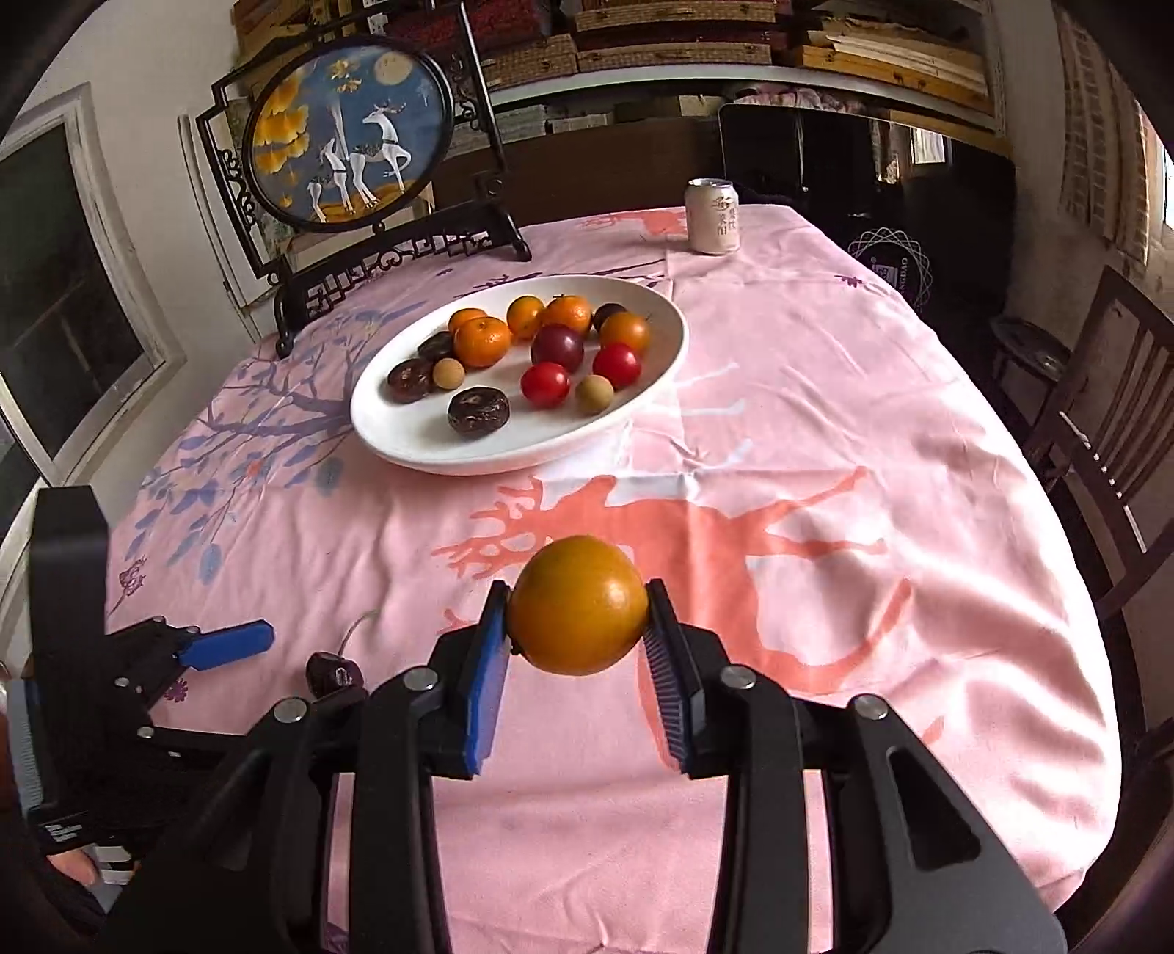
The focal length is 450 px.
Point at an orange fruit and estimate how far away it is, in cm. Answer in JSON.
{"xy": [483, 339], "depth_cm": 33.0}
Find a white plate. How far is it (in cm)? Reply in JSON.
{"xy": [413, 435], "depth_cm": 30.3}
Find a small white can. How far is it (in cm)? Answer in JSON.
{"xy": [711, 200], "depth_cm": 42.9}
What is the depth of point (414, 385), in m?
0.325
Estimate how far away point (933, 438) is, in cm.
22.1
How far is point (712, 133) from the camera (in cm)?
89.5
